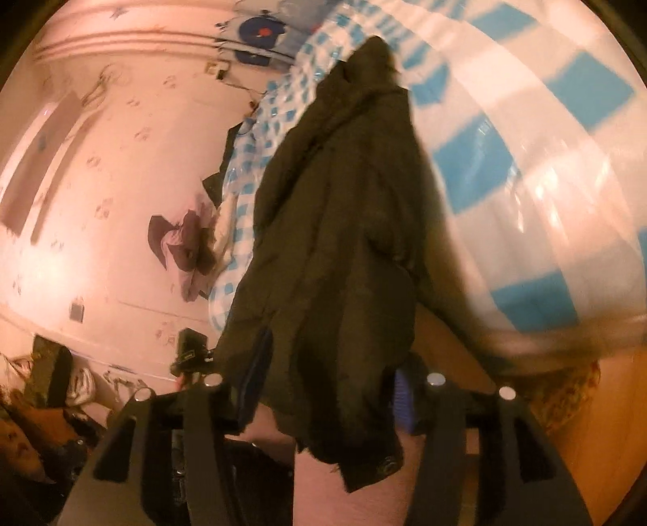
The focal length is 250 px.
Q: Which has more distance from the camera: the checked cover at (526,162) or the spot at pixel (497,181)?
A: the spot at pixel (497,181)
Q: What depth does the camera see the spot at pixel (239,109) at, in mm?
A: 1347 millimeters
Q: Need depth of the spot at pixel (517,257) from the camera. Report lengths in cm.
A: 10.9 centimeters
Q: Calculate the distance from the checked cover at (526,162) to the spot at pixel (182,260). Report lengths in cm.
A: 88.7 centimeters
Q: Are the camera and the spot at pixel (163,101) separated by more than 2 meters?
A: no
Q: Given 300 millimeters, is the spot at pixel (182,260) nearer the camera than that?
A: no
